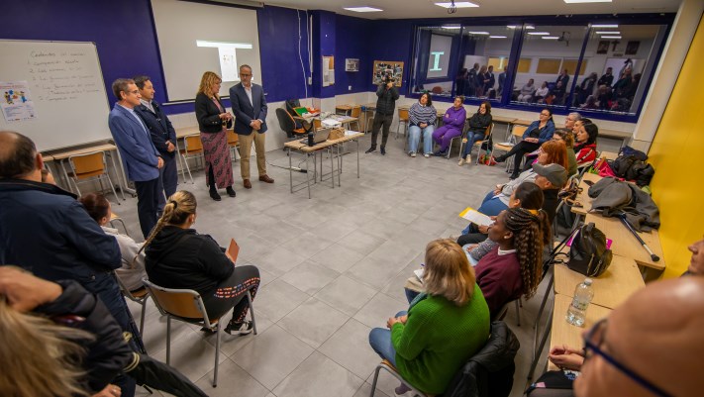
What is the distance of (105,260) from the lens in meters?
1.72

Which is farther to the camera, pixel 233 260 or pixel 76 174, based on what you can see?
pixel 76 174

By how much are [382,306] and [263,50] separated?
5.93 m

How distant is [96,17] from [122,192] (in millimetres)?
2427

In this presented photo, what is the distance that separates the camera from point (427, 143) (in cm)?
755

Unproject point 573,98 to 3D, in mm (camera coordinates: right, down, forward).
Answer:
(4822, -2174, 7289)

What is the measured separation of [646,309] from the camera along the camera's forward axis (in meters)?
0.52

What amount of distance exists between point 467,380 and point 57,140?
559 cm

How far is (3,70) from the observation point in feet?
12.9

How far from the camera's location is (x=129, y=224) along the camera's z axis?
13.9 feet

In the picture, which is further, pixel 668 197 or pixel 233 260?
pixel 668 197

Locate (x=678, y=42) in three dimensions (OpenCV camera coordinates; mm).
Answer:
(4983, -2386, 5113)

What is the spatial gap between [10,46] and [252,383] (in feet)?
15.8

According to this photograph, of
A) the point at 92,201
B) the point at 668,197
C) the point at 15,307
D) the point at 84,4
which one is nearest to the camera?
the point at 15,307

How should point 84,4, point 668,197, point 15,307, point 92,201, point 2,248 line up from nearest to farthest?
point 15,307
point 2,248
point 92,201
point 668,197
point 84,4

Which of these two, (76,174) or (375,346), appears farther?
(76,174)

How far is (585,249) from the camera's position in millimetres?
2199

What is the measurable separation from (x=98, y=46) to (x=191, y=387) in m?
5.06

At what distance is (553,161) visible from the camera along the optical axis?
3473 millimetres

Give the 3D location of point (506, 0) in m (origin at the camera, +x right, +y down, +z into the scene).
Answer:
(2.51, -3.22, 5.45)

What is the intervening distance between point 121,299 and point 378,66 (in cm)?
897

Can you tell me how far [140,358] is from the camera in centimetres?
156

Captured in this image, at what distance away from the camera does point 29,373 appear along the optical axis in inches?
35.0
